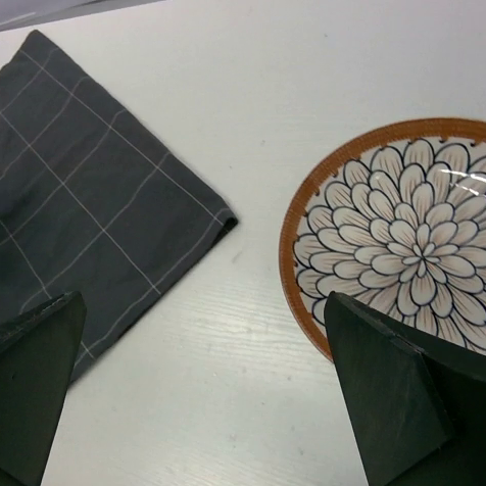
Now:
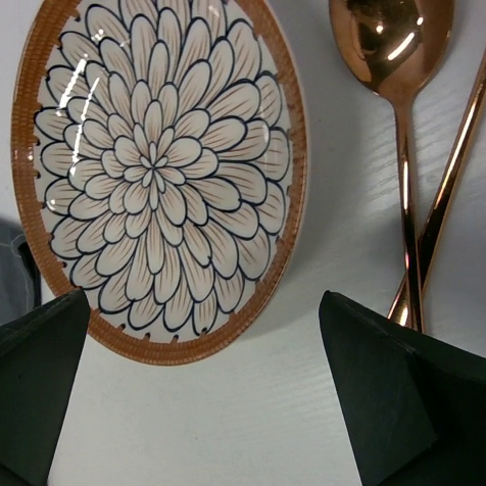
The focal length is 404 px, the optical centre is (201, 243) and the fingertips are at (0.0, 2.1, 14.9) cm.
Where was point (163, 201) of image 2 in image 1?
[415, 282]
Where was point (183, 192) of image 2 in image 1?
[438, 288]
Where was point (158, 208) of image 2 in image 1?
[406, 283]
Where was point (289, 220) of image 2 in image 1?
out of view
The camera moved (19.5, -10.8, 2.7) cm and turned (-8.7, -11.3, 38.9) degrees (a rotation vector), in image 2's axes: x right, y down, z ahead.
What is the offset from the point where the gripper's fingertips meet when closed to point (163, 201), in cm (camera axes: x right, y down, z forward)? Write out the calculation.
Same point in image 1: (415, 282)
Lens distortion: small
With the camera's turn undone = (415, 282) rotated by (8.7, 11.3, -38.9) degrees = (482, 30)
Parallax in x = 482 - 163 = 319 px
Pixels from centre = 482 - 201 = 281 px
Depth = (focal length * move right - pixels from centre * move ahead) / parallax = (404 * 19.5 - 281 * 2.7) / 319 = (7878 - 758.7) / 319 = 7119.3 / 319 = 22.3 cm
Right of the camera = (x - centre x) * depth / focal length = (163 - 201) * 22.3 / 404 = -2.1 cm
Down from the camera = (y - centre y) * depth / focal length = (201 - 243) * 22.3 / 404 = -2.3 cm
From the fingertips = (right, down, depth) - fingertips = (-2.1, -2.3, 22.3) - (0.0, 2.1, 14.9) = (-2.1, -4.4, 7.4) cm
Is that point where the fingertips would close? no
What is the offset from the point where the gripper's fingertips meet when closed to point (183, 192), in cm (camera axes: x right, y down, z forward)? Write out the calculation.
Same point in image 1: (438, 288)
Lens distortion: small
With the camera's turn undone = (438, 288) rotated by (8.7, 11.3, -38.9) degrees = (511, 16)
Parallax in x = 511 - 183 = 328 px
Pixels from centre = 511 - 201 = 310 px
Depth = (focal length * move right - pixels from centre * move ahead) / parallax = (404 * 19.5 - 310 * 2.7) / 328 = (7878 - 837) / 328 = 7041 / 328 = 21.5 cm
Right of the camera = (x - centre x) * depth / focal length = (183 - 201) * 21.5 / 404 = -1.0 cm
Down from the camera = (y - centre y) * depth / focal length = (192 - 243) * 21.5 / 404 = -2.7 cm
From the fingertips = (right, down, depth) - fingertips = (-1.0, -2.7, 21.5) - (0.0, 2.1, 14.9) = (-1.0, -4.8, 6.6) cm
Is that point where the fingertips would close? no
